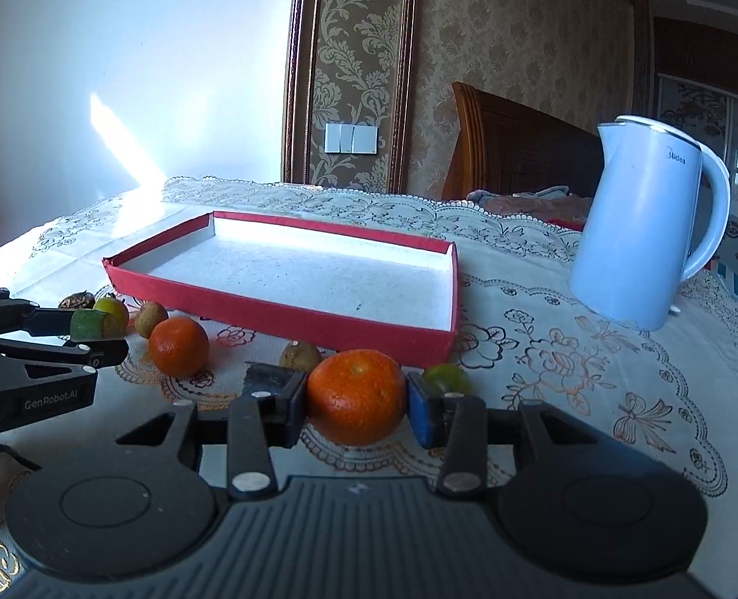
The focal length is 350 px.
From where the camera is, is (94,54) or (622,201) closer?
(622,201)

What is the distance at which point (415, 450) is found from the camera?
19.2 cm

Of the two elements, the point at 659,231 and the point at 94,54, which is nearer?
the point at 659,231

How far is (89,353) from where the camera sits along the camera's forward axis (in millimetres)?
154

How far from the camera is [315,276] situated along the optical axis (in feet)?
1.22

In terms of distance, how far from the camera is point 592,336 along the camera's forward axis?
1.024 ft

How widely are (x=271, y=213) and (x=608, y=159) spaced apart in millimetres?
512

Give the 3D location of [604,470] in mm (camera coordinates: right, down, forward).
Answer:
(46, 33, 53)

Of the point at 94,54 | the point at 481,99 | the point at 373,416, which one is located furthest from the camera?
the point at 481,99

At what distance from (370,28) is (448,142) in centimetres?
55.4

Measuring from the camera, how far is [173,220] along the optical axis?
51.6cm

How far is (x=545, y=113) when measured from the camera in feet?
4.93

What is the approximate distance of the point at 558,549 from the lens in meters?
0.04

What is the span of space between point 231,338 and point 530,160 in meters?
1.55

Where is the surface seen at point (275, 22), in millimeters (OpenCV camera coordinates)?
(-263, -800, 785)

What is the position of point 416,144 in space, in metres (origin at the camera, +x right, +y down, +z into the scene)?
(0.176, -0.567, 1.222)

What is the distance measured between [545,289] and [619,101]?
260.2 centimetres

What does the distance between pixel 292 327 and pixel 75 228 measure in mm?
525

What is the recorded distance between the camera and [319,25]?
81.9 centimetres

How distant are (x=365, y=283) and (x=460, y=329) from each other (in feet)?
0.36

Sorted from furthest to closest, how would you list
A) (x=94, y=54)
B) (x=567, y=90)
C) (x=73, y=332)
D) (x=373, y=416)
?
(x=567, y=90)
(x=94, y=54)
(x=73, y=332)
(x=373, y=416)

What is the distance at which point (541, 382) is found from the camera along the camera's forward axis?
0.826 ft

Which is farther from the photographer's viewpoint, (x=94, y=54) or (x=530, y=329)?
(x=94, y=54)
